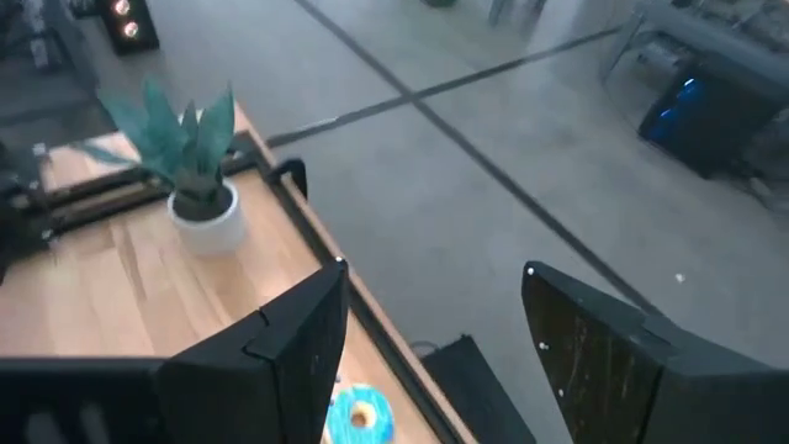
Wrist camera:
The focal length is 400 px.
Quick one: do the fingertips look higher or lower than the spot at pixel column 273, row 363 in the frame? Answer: higher
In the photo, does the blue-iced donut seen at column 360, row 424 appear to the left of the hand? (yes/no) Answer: yes
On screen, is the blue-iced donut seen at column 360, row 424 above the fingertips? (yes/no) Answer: no
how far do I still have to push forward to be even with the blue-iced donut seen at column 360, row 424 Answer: 25.1 centimeters
